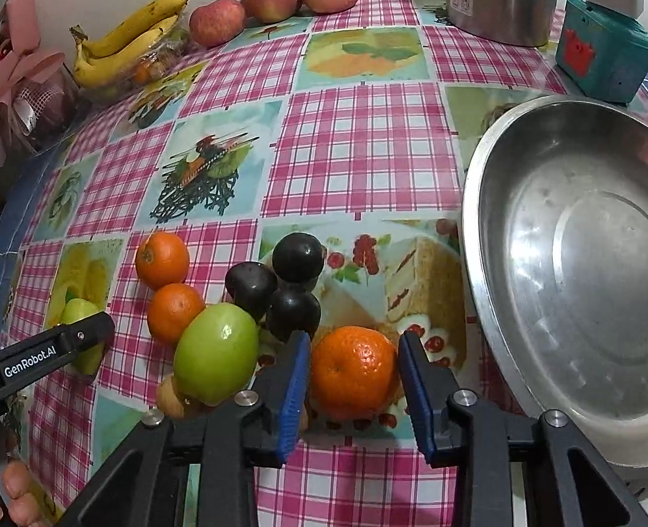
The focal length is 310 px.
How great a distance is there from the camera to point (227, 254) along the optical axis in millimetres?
183

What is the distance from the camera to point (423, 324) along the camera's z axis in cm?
14.1

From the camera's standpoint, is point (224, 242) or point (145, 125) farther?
point (145, 125)

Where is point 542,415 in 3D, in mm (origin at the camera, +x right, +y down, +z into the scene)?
(59, 42, 62)

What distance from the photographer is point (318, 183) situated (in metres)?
0.187

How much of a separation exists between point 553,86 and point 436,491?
301 millimetres

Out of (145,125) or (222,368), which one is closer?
(222,368)

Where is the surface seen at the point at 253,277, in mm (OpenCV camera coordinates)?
(-35, 7, 152)

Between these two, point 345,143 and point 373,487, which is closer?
point 373,487

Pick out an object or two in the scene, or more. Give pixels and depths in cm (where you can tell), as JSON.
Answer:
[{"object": "small brown fruit", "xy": [172, 397], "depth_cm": 13.2}, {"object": "teal box", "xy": [605, 47]}, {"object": "tangerine", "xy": [354, 371], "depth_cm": 11.6}, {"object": "wide steel pan", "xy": [602, 287], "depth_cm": 12.1}]

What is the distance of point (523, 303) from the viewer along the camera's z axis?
5.12 inches

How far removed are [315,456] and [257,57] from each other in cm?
34.4

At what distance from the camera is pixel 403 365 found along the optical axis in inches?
4.10

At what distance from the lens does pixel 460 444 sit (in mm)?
62

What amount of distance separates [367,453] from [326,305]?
7.6cm

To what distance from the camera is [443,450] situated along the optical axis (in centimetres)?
6.2

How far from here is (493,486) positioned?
4.4 cm

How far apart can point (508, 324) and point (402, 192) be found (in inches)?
3.66
